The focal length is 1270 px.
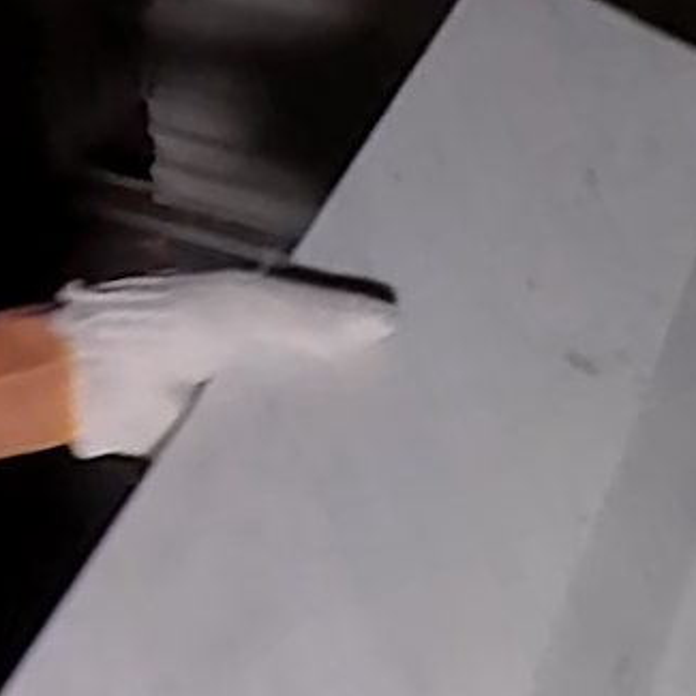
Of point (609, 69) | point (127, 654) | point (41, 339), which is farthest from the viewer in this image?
point (609, 69)

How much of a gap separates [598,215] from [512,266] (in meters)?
0.057

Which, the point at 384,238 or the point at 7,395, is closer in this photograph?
the point at 7,395

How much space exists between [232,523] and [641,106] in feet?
0.965

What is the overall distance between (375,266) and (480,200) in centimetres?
6.2

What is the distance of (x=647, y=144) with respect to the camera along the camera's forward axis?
59.4cm

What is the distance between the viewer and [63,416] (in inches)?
18.48

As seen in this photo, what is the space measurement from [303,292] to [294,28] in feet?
5.468

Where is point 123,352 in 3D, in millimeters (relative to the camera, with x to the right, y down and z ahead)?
(-83, 2, 466)

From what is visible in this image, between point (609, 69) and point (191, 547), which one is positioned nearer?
point (191, 547)

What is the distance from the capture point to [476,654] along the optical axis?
0.451m

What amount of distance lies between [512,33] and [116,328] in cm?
25.7

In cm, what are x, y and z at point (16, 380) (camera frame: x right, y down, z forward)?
(-12.1, 1.2, 46.0)

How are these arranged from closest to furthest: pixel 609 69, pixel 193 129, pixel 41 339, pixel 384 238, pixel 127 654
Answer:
pixel 127 654
pixel 41 339
pixel 384 238
pixel 609 69
pixel 193 129

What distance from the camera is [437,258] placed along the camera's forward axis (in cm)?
53.2

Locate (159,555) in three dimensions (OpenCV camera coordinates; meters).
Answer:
(-0.065, 0.071, 0.433)

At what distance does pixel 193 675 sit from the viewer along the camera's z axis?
0.418 m

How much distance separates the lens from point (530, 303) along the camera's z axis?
53.9cm

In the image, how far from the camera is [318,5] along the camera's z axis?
208.7 centimetres

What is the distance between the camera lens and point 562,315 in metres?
0.542

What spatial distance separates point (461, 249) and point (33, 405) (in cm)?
19.0

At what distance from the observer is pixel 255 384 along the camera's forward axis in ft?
1.561

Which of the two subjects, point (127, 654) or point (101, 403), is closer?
point (127, 654)
